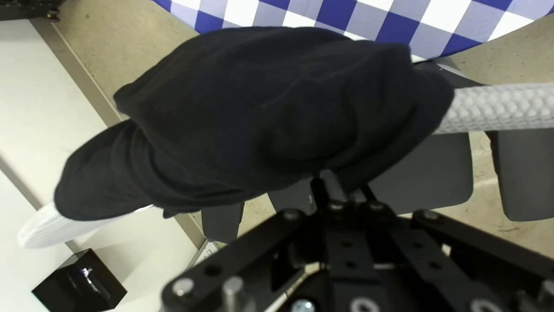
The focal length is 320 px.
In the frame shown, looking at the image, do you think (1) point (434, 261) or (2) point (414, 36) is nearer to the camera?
(1) point (434, 261)

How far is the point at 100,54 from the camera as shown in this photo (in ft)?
4.52

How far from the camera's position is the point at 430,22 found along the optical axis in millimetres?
418

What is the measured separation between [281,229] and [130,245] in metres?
1.31

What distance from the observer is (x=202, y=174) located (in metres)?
0.14

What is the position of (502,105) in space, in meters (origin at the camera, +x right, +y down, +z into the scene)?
(0.091, -0.020, 0.128)

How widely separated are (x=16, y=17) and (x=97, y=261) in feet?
3.18

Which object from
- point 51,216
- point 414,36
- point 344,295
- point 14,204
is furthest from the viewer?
point 14,204

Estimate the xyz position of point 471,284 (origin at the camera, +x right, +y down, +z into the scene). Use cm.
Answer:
(4.8, 3.2, 7.9)

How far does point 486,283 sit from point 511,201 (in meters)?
0.62

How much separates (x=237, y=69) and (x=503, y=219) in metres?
1.55

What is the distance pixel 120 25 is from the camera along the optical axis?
1.30 meters

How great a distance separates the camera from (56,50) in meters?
1.34

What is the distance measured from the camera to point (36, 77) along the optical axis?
122.8 centimetres

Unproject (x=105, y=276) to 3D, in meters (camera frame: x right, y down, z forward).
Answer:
(-0.541, 0.379, 1.006)

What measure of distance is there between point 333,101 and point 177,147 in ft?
0.24

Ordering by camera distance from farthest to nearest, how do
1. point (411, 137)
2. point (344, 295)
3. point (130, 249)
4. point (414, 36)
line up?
point (130, 249) → point (414, 36) → point (411, 137) → point (344, 295)

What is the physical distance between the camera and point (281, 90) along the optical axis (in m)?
0.14

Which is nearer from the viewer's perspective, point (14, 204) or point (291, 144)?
point (291, 144)

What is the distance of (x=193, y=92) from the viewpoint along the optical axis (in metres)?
0.15

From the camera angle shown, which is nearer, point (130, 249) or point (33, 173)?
point (33, 173)

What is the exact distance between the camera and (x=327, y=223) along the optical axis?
0.380ft

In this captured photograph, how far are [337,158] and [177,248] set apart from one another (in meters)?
1.44
